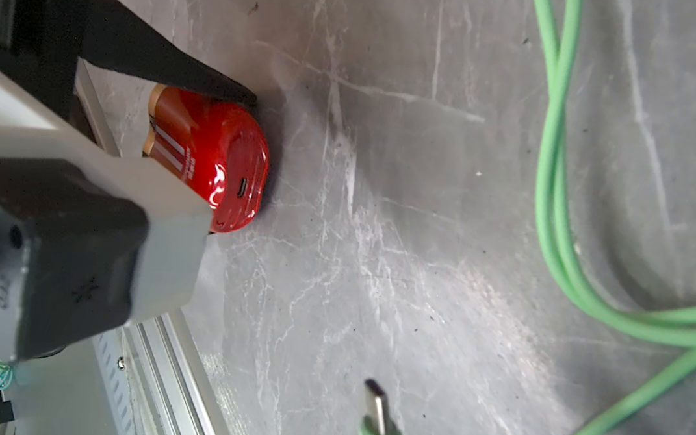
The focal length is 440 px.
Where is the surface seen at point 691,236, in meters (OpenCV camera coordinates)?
(0.080, 0.004, 0.094)

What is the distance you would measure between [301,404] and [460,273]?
103 millimetres

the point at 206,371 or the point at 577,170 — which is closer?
the point at 577,170

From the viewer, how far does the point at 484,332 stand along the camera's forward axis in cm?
13.1

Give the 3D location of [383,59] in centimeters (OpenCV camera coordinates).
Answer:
(1.4, -5.3, 16.4)

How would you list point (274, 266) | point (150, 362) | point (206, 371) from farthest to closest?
1. point (150, 362)
2. point (206, 371)
3. point (274, 266)

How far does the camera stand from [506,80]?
0.423ft

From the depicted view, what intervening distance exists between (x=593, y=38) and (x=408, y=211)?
73mm

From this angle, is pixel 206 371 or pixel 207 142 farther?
pixel 206 371

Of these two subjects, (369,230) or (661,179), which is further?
(369,230)

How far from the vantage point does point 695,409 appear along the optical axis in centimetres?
9.1

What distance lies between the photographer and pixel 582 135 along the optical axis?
113 mm

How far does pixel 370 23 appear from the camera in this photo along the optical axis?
16.9 cm

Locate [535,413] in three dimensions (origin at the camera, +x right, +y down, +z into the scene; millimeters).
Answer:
(55, 53, 118)

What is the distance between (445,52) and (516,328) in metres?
0.09

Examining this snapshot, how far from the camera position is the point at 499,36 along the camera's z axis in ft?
0.43

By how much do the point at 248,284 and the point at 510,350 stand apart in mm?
142

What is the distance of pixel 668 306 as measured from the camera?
96 mm

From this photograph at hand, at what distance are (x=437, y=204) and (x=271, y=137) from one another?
99mm

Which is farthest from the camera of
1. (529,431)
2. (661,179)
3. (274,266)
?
(274,266)

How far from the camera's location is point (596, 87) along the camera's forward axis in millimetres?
110

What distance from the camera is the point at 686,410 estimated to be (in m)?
0.09
